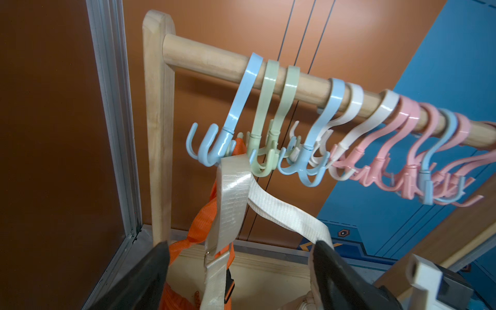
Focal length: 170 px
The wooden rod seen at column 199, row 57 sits seventeen centimetres from the gripper's fingertips.
